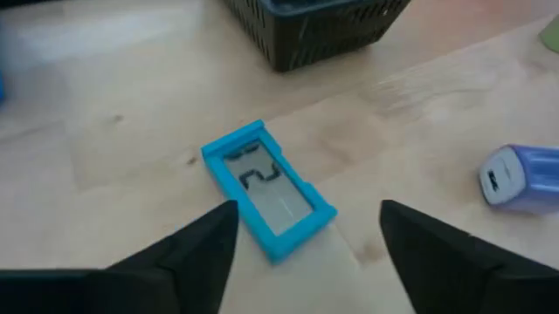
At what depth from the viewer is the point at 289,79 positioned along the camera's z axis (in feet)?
0.603

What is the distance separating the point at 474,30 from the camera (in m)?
0.238

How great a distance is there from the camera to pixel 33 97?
0.156 metres

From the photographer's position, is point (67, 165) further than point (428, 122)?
No

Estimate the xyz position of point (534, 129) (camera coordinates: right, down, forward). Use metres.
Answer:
(0.166, -0.020, 0.185)

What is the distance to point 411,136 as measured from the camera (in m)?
0.171

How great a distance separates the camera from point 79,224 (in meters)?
0.124

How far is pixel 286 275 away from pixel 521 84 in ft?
0.728

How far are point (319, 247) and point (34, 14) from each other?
0.238m

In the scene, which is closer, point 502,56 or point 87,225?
point 87,225

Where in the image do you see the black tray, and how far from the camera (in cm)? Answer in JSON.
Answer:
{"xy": [315, 31], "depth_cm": 15.6}

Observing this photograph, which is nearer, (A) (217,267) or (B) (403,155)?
(A) (217,267)

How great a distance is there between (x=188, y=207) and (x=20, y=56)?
147 millimetres

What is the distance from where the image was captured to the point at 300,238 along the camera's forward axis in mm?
117

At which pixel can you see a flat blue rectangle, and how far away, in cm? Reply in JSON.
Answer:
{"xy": [265, 188], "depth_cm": 13.0}

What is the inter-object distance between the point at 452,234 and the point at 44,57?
0.230 m

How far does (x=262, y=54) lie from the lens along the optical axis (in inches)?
7.68

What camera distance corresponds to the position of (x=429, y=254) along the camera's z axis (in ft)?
0.250

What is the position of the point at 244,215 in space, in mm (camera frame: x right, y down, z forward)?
(-16, 24, 121)
